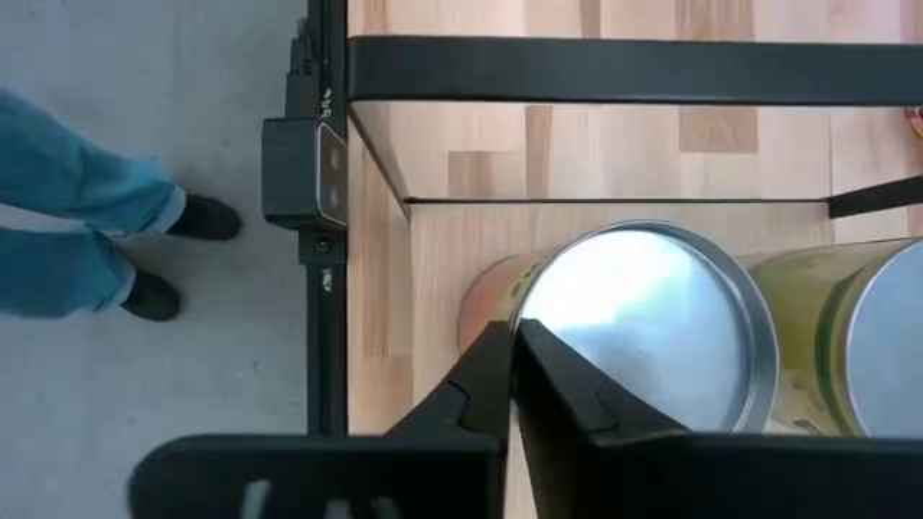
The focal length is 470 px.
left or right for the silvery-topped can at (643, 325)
right
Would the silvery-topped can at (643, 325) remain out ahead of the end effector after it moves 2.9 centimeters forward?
No.
